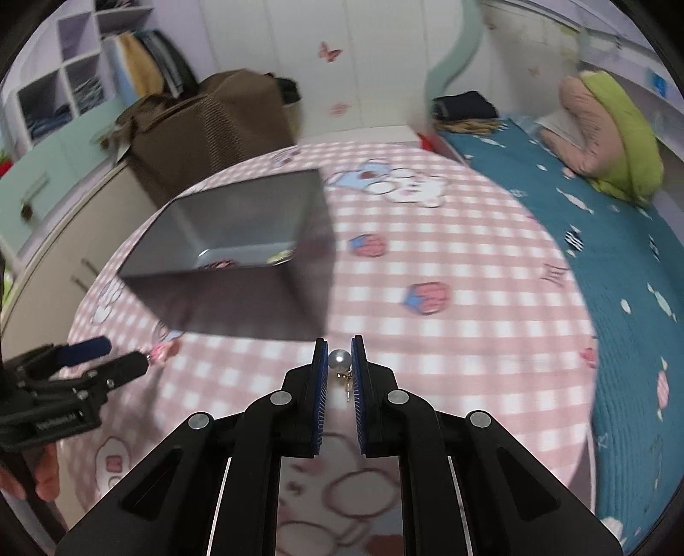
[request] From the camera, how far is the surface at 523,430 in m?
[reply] The distance between the lens and the surface at 523,430 is 0.100 meters.
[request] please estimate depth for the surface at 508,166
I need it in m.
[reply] The surface at 508,166 sits 0.809 meters from the camera.
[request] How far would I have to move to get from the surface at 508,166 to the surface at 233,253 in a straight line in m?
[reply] Measured in 3D, the distance from the surface at 508,166 to the surface at 233,253 is 1.059 meters.
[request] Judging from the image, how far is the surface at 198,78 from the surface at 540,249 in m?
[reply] The Euclidean distance from the surface at 198,78 to the surface at 540,249 measures 1.664 meters.
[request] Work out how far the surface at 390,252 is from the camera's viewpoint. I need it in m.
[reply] The estimated depth of the surface at 390,252 from the camera is 0.203 meters.
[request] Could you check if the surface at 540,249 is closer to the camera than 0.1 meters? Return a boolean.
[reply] false
